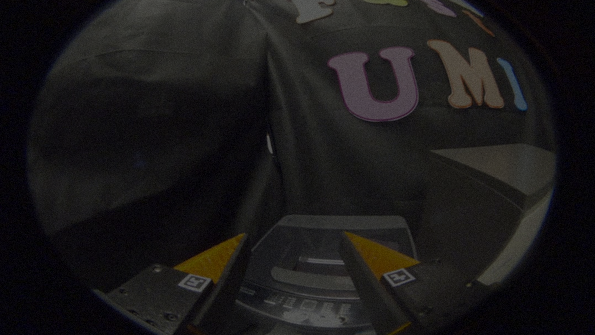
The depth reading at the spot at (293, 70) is 44.1cm.
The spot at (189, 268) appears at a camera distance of 7.9cm.
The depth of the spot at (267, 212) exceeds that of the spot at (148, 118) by 28.5cm.
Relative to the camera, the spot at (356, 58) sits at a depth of 36.9cm.
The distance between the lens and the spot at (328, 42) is 37.1cm.
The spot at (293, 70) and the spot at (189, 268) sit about 53.0cm from each other.
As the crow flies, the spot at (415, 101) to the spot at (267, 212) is 54.1cm.
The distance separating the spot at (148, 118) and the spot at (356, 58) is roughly 50.0cm.
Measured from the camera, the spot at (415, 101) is 35.2cm away.
